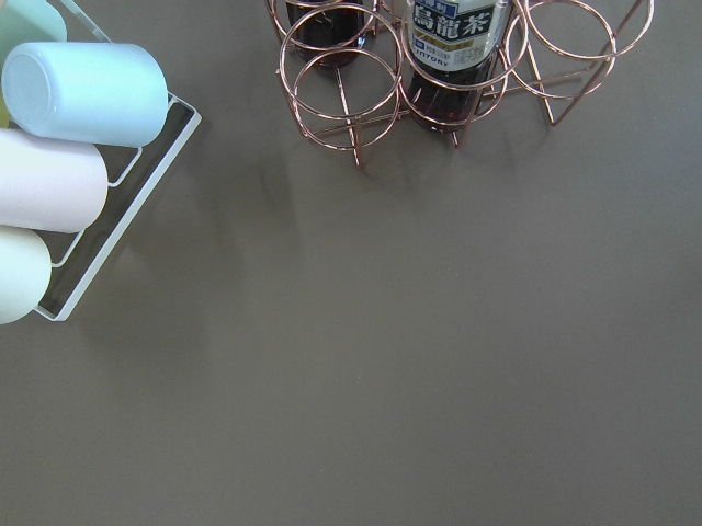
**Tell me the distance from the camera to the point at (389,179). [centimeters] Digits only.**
46.4

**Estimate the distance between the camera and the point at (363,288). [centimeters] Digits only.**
45.1

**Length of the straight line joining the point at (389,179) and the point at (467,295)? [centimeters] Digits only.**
12.5

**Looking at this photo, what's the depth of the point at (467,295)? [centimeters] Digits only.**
44.5

